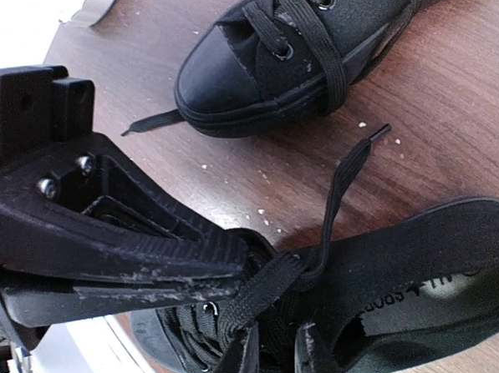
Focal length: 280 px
Cropping away the half of the image without the printed insole, which half would be kept, right or left?

Right.

Suppose a calibration error shifted a marker from the shoe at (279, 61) to the printed insole. In which direction is the shift, right or left?

Right.

